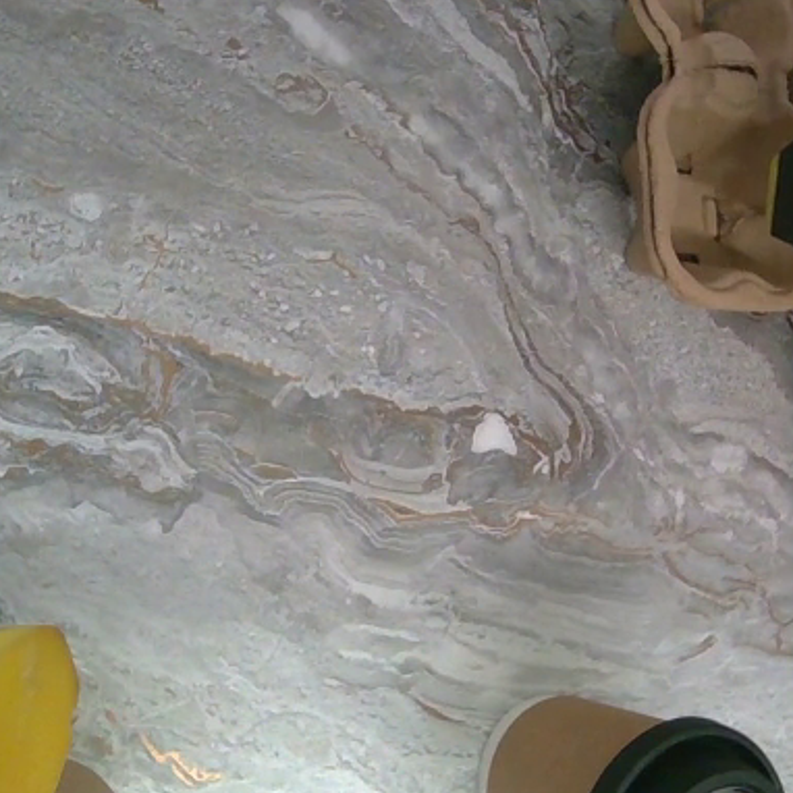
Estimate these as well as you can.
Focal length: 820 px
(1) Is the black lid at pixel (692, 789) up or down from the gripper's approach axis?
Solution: down
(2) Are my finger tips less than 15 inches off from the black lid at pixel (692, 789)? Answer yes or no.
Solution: yes
